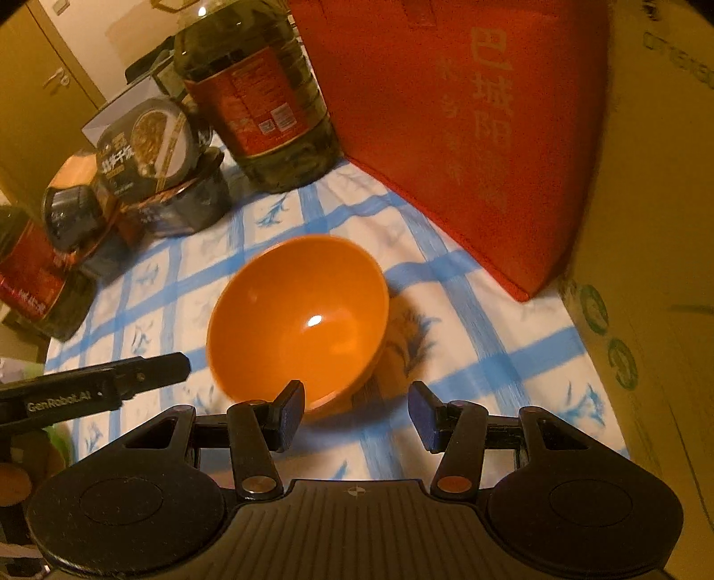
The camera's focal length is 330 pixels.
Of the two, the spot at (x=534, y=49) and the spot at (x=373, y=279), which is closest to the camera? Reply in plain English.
the spot at (x=534, y=49)
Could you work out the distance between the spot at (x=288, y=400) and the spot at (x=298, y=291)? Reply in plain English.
Best guess: 7.8 in.
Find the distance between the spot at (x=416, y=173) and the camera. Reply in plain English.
I'd say 11.9 in.
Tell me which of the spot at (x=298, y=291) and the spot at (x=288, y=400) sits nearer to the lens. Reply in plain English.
The spot at (x=288, y=400) is nearer.
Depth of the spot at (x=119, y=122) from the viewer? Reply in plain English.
Approximately 12.6 in.
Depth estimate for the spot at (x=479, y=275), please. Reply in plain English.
I'd estimate 11.8 in.
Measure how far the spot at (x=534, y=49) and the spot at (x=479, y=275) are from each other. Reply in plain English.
approx 8.5 in
